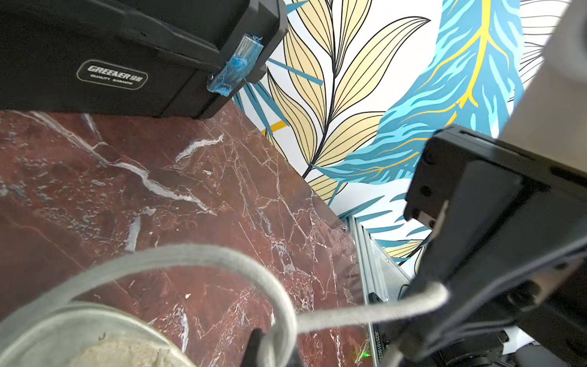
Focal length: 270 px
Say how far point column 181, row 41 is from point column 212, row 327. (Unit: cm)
23.2 centimeters
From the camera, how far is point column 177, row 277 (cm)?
22.3 centimeters
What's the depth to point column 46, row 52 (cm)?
16.2 centimeters
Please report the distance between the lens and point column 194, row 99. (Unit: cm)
32.4 centimeters
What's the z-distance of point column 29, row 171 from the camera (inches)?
6.9 inches
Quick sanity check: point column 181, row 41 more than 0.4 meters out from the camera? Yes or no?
no
